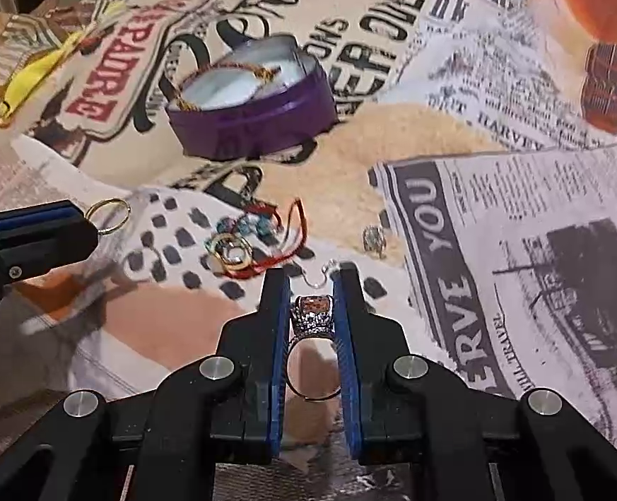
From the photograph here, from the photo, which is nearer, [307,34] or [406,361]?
[406,361]

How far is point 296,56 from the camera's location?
0.257 metres

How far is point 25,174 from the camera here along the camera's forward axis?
0.847 ft

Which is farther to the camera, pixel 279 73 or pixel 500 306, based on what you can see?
pixel 279 73

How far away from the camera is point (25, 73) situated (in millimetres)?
453

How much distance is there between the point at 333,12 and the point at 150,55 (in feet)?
0.539

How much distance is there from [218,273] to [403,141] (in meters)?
0.120

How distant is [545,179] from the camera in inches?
9.04

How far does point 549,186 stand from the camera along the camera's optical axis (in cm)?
22.7

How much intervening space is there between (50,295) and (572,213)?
27.8 cm

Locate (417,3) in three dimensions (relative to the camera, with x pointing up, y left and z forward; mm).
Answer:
(224, -103, 347)

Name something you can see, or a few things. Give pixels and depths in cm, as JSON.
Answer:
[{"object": "purple heart-shaped tin", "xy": [261, 126], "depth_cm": 22.6}, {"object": "orange stone", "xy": [312, 317], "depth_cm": 13.3}, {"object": "small earring", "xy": [374, 241], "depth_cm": 19.5}]

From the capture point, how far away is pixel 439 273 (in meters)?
0.186

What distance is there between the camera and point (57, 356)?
156 millimetres

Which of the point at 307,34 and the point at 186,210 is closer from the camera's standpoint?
the point at 186,210

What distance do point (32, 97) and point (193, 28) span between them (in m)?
0.190

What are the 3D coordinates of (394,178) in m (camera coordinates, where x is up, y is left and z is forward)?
(0.036, -0.043, 0.215)

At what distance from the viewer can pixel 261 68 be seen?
265 mm
